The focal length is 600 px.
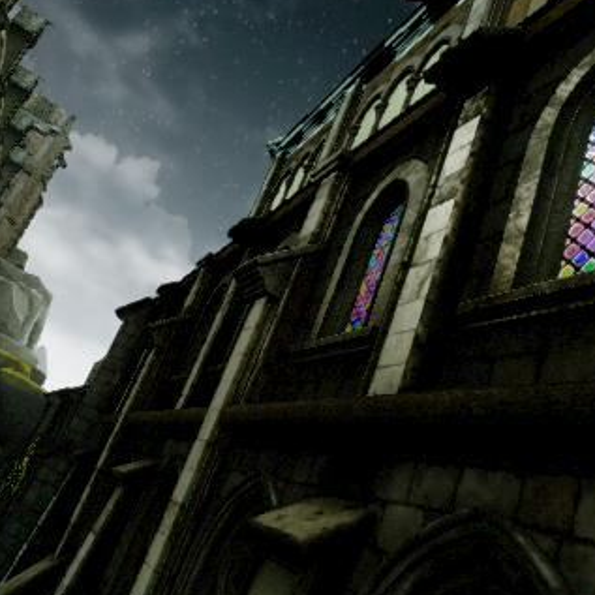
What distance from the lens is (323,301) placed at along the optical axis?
662 cm

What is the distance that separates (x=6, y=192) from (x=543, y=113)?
170 feet

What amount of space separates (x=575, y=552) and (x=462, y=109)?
13.2 ft

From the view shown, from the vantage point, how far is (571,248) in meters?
4.23

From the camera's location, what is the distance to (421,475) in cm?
364

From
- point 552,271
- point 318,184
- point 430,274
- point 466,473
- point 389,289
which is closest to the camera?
point 466,473

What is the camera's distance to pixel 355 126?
41.8ft

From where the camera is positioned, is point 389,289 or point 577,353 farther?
point 389,289

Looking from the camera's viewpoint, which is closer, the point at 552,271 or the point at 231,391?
the point at 552,271

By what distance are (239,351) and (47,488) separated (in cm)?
1009

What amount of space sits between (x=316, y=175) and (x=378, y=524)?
5287 millimetres

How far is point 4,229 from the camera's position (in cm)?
4780

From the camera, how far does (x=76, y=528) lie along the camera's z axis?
995 centimetres

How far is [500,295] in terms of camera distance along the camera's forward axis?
3.98 meters

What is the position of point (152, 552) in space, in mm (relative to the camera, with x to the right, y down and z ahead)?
(-1487, 2558, 5995)

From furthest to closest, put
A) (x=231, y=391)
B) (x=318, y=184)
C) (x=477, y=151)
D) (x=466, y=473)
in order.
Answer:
(x=318, y=184) > (x=231, y=391) > (x=477, y=151) > (x=466, y=473)

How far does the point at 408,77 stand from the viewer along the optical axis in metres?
11.9

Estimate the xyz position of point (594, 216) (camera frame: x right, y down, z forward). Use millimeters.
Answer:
(3789, -1091, 8576)

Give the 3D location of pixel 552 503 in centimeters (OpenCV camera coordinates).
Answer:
(107, 88, 285)

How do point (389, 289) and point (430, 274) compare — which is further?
point (389, 289)

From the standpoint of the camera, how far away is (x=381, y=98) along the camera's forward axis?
39.9 ft

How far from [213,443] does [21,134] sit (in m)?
41.5

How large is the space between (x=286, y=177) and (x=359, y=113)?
11.9ft
